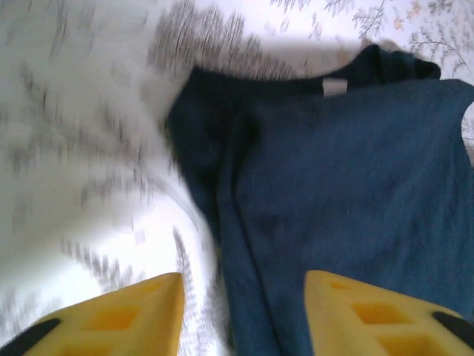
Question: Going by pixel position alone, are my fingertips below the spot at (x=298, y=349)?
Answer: no

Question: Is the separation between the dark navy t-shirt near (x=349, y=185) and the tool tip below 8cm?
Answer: no

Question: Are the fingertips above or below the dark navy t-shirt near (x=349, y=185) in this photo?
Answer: below

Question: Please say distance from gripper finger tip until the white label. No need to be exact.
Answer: about 15cm

